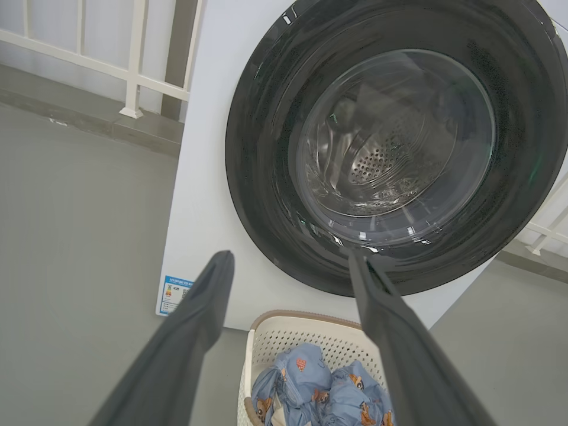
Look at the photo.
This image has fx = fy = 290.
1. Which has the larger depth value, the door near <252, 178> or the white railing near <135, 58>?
Of the door near <252, 178> and the white railing near <135, 58>, the one with the larger depth is the white railing.
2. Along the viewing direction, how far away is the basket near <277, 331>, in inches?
The basket near <277, 331> is at a depth of 21.2 in.
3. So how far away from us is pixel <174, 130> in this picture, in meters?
Relative to the camera, pixel <174, 130> sits at a depth of 1.100 m.
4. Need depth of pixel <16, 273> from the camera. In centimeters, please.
The distance from the camera to pixel <16, 273> is 55.8 cm.
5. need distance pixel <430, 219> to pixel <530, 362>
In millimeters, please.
Going straight from pixel <430, 219> to pixel <530, 362> covers 789 mm.
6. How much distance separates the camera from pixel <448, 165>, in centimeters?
Seen from the camera, pixel <448, 165> lies at a depth of 44.2 cm.
